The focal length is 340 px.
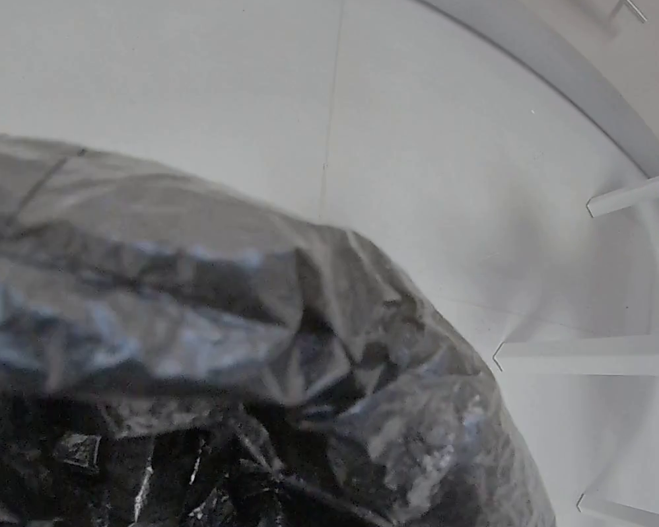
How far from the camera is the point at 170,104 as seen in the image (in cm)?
29.6

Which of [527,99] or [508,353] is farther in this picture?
[527,99]

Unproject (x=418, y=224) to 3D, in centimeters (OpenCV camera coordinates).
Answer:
(9.4, -4.4, 36.6)

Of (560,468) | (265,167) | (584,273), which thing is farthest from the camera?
(584,273)

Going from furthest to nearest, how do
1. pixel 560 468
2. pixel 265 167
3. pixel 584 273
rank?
pixel 584 273 → pixel 560 468 → pixel 265 167

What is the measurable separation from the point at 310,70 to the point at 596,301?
1.796 feet

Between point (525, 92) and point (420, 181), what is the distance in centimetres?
33.9

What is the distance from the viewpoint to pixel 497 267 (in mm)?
402

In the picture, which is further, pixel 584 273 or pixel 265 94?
pixel 584 273

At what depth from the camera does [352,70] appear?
383mm

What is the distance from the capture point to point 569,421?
40.9 cm

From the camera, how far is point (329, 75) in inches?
14.54

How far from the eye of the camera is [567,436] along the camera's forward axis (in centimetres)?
40.1

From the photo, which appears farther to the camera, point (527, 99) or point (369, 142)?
point (527, 99)

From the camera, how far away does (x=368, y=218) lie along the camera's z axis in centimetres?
34.3

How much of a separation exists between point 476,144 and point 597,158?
379 millimetres

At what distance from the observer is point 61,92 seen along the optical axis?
261 mm

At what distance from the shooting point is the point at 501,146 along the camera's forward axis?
45.7 cm

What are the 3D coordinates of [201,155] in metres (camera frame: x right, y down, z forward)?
(-0.111, -0.098, 0.296)

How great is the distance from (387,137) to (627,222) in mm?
606

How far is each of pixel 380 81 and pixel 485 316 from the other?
0.299 meters

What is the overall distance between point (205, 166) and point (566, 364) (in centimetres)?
38.7

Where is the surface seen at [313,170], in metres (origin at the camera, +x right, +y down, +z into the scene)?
(-0.015, -0.090, 0.333)
